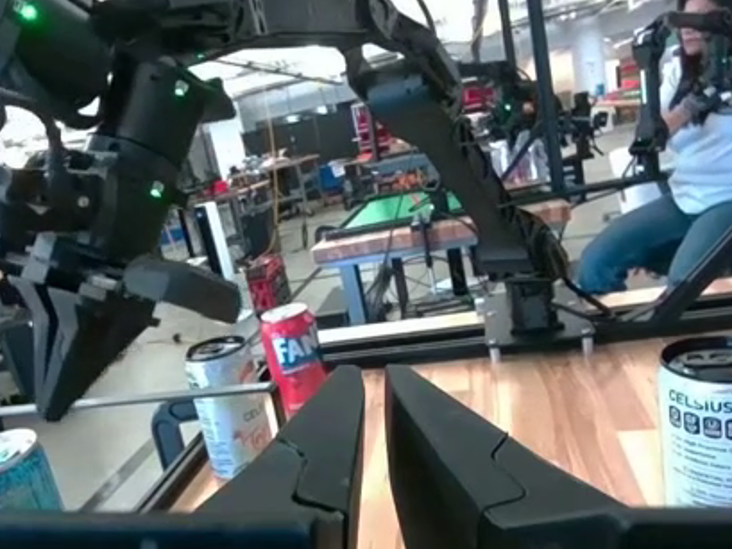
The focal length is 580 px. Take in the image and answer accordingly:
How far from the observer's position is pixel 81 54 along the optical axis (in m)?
0.29

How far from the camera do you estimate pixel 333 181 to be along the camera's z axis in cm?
496.6

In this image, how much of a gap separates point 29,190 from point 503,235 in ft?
1.69

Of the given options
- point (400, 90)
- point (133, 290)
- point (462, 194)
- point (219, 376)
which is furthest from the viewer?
point (462, 194)

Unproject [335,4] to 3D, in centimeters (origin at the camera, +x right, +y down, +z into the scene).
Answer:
(-2.4, -20.6, 44.8)

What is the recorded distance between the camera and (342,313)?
2462 millimetres

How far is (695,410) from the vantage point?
288 mm

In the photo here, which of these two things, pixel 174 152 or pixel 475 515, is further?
pixel 174 152

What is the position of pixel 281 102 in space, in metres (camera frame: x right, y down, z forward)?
(-0.721, -1.447, 4.900)

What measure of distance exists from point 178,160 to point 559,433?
1.374ft

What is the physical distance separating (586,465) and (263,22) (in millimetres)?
427

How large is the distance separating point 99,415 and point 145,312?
3291 millimetres

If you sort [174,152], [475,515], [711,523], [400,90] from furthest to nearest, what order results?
[400,90] > [174,152] > [475,515] > [711,523]

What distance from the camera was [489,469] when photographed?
0.219 feet

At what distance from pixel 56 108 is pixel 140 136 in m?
0.04

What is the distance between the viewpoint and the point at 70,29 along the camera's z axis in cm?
28.7

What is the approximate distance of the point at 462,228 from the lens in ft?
5.68

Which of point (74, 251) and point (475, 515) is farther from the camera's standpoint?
point (74, 251)

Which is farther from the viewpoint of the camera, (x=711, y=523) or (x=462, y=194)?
(x=462, y=194)

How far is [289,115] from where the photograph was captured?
4.92 m

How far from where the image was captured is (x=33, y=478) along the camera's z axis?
30.2 cm

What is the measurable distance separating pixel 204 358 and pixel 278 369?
8.45 inches

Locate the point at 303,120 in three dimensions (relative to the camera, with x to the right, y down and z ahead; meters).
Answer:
(-0.540, -1.294, 4.906)
